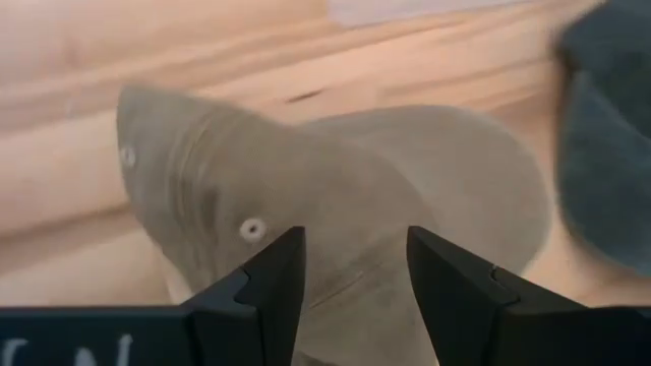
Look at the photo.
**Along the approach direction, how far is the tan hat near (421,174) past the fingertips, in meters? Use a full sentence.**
Ignoring sideways offset, the tan hat near (421,174) is ahead of the fingertips along the approach axis by 0.093 m.

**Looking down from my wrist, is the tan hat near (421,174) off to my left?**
no

